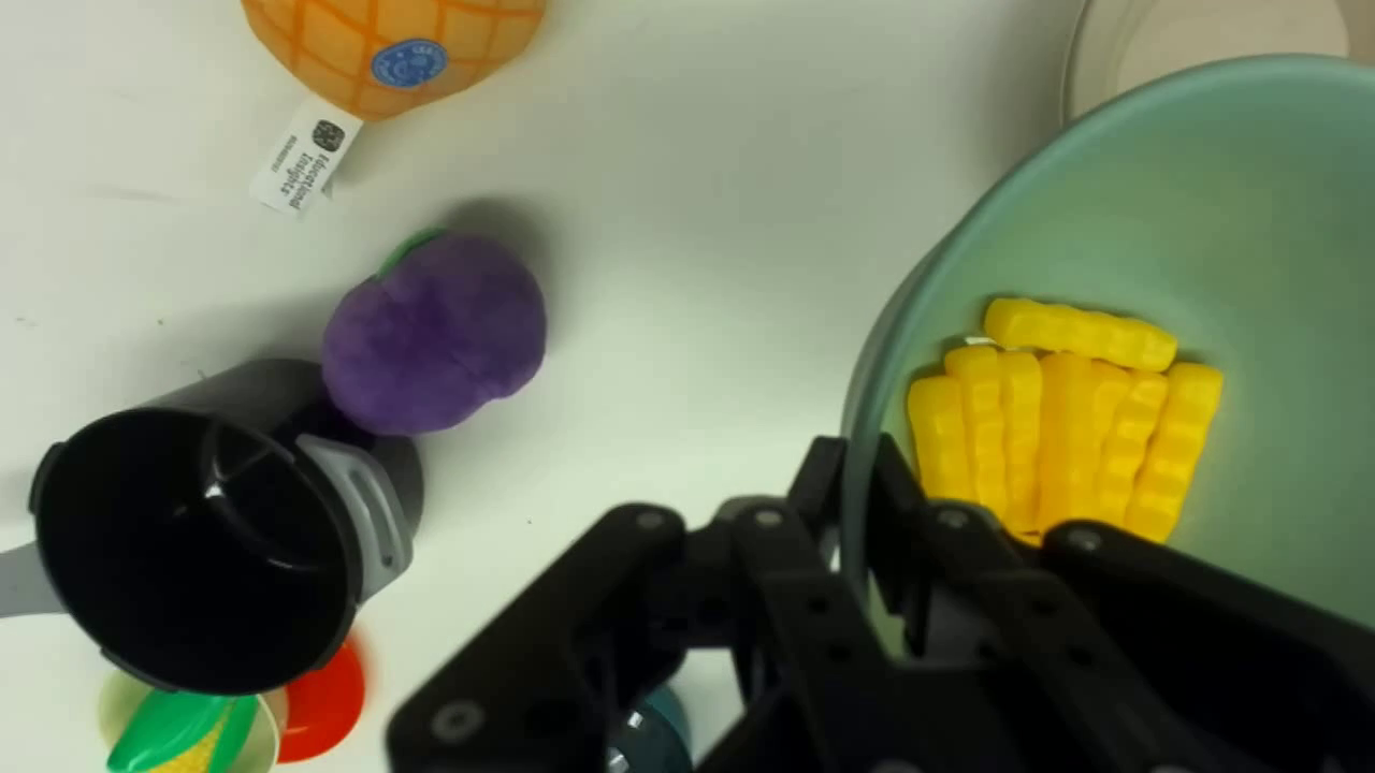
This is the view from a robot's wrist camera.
If this photo were printed on thin paper, held up to a light and viewed from the back, on which side would the purple toy at (436, 329) be: right or left? right
Would shoving the orange toy pineapple at (384, 55) leftward bring it closer to the middle of the picture? no
Is a rightward sweep from the image centre the one that risks meeting the purple toy at (436, 329)? no
Suppose the orange toy pineapple at (384, 55) gets flicked horizontally so it leaves the picture as soon as possible. Does it go right or left? left
From the middle of the image, which direction, left or right, should a sideways sweep go so that it meets the green bowl at (1186, 216) on its way to the border? right
